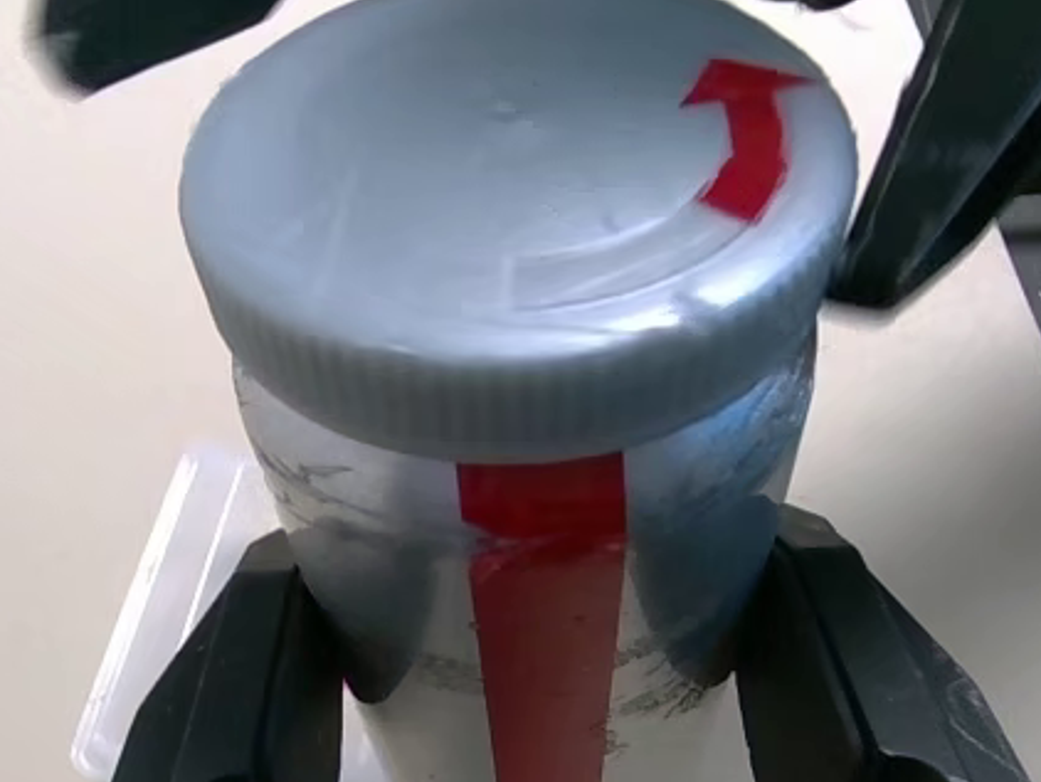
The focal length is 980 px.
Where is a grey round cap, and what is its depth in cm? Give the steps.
Pixel: (487, 235)
Edge pixels: (181, 214), (847, 214)
Apparent size = 847 - 181 = 666 px
Actual size ≈ 4.8 cm
Depth = focal length · actual size / apparent size = 980 · 4.8 / 666 = 7.1 cm
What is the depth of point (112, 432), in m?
0.312
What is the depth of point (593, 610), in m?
0.083
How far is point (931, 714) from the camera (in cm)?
8.0
